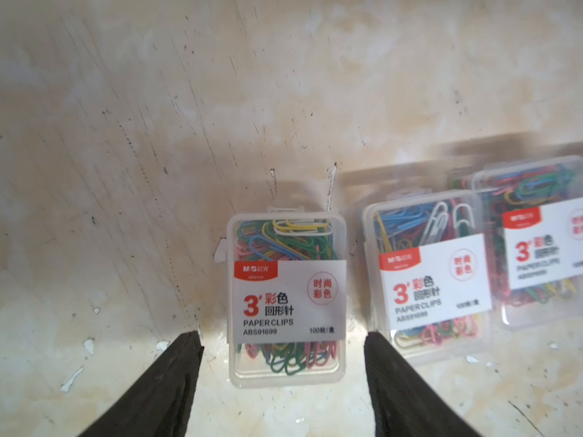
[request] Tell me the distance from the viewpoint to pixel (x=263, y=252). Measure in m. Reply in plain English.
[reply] From where the picture was taken, pixel (x=263, y=252) is about 0.101 m away.
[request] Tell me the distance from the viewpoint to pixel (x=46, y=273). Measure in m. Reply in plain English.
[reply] From where the picture was taken, pixel (x=46, y=273) is about 0.110 m away.
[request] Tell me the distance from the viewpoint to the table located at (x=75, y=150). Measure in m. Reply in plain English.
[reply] From where the picture was taken, the table located at (x=75, y=150) is about 0.107 m away.
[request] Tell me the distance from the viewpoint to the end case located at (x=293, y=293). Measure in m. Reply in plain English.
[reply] From where the picture was taken, the end case located at (x=293, y=293) is about 0.101 m away.
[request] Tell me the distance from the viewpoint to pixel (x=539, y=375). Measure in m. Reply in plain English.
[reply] From where the picture was taken, pixel (x=539, y=375) is about 0.148 m away.
